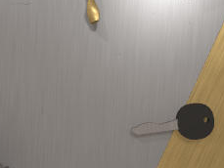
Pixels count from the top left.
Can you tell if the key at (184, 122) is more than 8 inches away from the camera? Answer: no
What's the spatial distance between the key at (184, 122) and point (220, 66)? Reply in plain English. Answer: ~1.8 inches
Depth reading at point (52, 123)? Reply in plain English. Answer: 5.8 inches.
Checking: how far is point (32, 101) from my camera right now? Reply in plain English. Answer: That's 5.8 inches.
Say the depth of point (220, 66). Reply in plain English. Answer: 5.8 inches or so.
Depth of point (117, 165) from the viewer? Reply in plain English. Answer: Close to 5.7 inches.
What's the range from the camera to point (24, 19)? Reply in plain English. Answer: The camera is 5.9 inches from point (24, 19).
